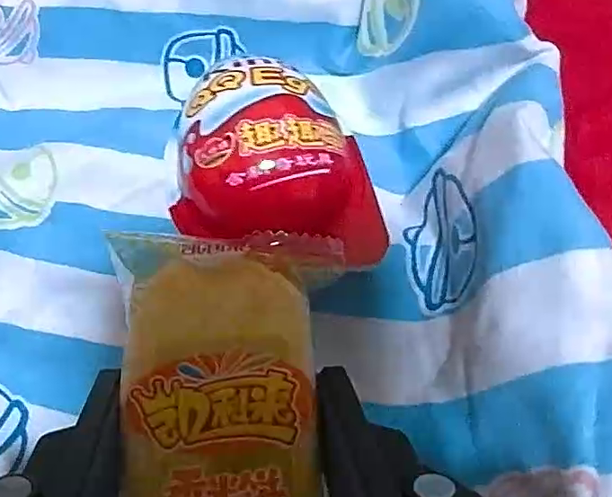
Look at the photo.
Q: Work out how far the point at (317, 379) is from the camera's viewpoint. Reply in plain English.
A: Seen from the camera, the point at (317, 379) lies at a depth of 11.4 cm.
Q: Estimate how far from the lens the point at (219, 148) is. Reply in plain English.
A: Measured from the camera, the point at (219, 148) is 12.9 cm away.
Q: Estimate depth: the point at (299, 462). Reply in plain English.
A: The z-distance from the camera to the point at (299, 462) is 9.9 cm.
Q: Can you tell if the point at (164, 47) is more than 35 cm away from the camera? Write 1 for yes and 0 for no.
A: 0
